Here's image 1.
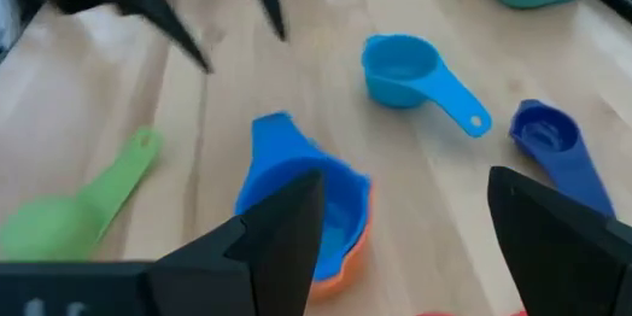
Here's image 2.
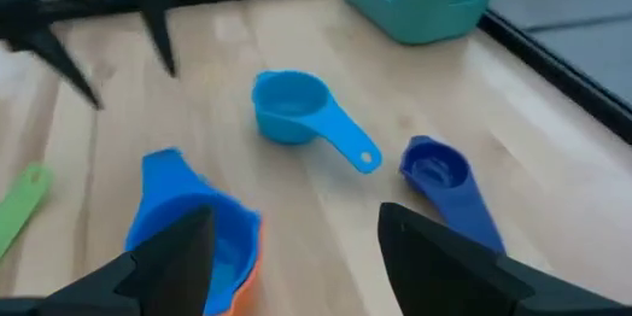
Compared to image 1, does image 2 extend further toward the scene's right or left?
right
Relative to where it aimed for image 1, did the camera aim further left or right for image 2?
right
